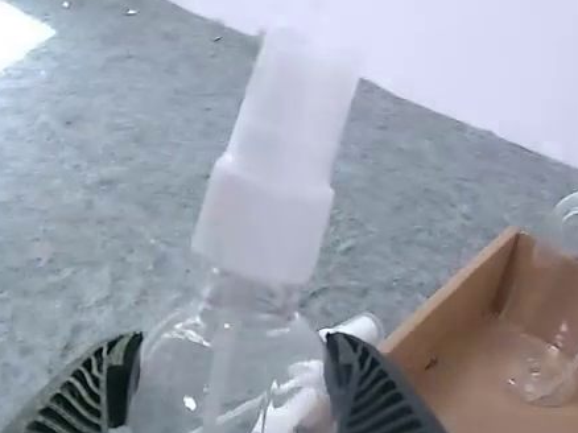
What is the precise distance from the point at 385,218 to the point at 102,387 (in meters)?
0.339

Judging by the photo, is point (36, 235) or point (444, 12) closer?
point (36, 235)

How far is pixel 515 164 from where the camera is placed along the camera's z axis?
19.64 inches

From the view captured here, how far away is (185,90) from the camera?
1.654 ft

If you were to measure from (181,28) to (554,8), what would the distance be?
335 millimetres

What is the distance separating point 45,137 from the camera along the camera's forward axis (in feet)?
1.388

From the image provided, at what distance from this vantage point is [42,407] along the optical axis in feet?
0.311

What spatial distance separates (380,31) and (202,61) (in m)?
0.167

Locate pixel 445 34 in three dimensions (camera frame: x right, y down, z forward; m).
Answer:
(0.134, -0.156, 0.524)

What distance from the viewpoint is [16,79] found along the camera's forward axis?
48.0cm

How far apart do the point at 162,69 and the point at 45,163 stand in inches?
6.57

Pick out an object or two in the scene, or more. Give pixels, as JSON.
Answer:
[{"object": "cardboard box", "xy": [470, 306]}]

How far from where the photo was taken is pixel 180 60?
0.545 metres

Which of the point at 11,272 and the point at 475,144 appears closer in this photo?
the point at 11,272

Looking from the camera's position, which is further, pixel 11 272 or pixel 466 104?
pixel 466 104

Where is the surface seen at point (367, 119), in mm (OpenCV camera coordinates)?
(69, -85, 527)

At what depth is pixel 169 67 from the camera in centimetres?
53.0

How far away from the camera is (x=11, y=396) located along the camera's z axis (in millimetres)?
264
